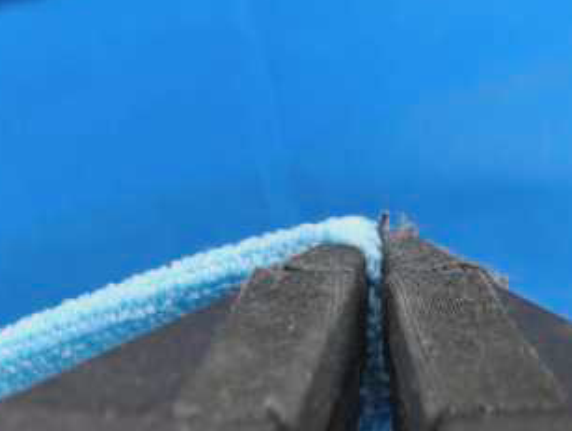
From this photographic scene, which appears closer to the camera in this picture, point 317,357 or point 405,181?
point 317,357

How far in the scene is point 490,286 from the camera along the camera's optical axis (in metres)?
0.131

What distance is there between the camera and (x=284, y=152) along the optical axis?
0.318 meters

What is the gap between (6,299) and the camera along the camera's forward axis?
0.318m

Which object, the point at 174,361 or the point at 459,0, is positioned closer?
the point at 174,361

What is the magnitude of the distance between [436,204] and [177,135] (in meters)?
0.076

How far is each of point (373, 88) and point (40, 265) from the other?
0.331 ft

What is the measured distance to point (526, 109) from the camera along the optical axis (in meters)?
0.306

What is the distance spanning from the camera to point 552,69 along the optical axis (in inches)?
12.19

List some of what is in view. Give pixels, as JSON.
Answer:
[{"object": "light blue towel", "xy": [19, 375]}]

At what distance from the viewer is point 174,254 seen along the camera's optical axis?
312 mm

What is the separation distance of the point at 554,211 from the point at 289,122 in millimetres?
76

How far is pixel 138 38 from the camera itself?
348mm

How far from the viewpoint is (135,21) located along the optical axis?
0.351 meters

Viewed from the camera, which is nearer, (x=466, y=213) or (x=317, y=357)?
(x=317, y=357)

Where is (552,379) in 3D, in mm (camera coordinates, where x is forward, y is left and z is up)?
(101, -23, -14)

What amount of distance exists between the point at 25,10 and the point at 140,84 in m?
0.051

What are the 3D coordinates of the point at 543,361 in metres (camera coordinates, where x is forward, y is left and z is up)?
(0.105, -0.023, -0.013)
